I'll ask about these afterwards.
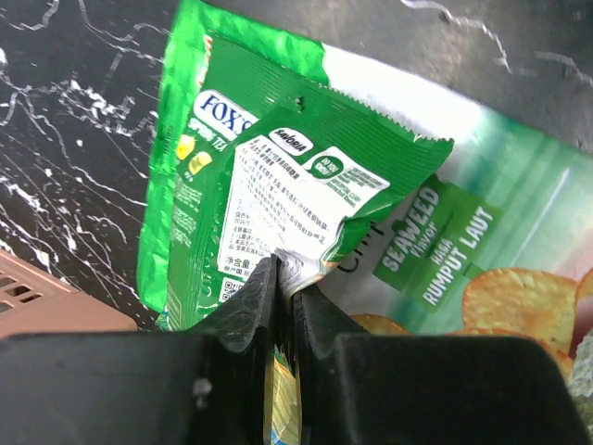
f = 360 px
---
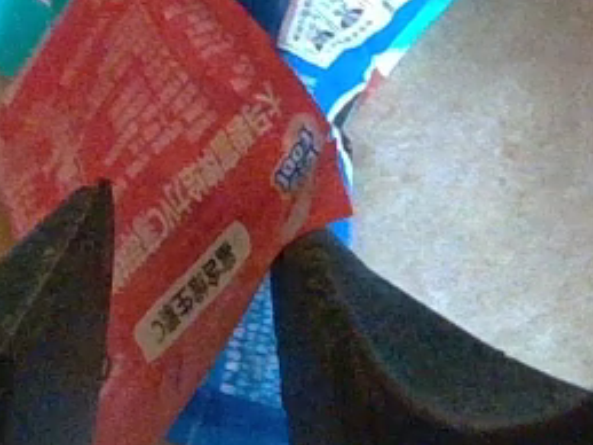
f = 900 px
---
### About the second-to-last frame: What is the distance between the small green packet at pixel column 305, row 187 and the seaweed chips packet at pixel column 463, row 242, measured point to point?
6.1cm

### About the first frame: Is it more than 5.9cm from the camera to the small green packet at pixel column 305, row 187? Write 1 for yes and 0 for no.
1

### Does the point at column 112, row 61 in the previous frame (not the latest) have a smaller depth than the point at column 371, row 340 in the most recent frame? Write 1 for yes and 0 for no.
0

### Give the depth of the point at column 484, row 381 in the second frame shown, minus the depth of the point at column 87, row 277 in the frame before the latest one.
-20.3cm

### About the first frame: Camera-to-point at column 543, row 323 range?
11.6cm

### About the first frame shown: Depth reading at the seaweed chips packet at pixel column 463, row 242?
13.0cm

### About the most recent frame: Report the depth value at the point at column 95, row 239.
12.4cm

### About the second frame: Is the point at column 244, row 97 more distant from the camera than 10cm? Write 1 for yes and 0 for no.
1

